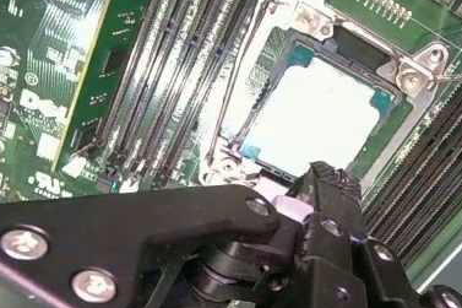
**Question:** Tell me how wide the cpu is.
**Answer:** Maybe 0.044 meters.

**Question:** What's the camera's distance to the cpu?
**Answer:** The cpu sits about 0.196 meters away.

